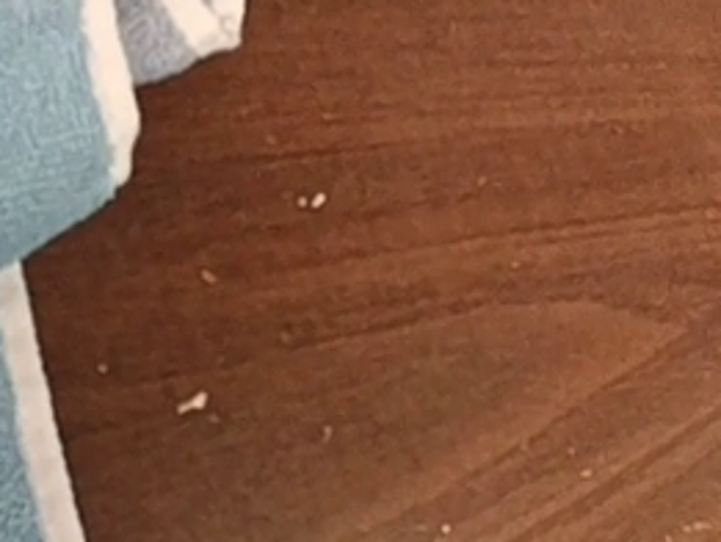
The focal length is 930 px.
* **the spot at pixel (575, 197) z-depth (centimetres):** 22.2
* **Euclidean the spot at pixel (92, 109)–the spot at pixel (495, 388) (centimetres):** 10.5
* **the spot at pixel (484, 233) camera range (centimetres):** 20.5
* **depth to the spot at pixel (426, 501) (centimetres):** 18.4
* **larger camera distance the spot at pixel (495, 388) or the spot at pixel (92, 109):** spot at pixel (495, 388)
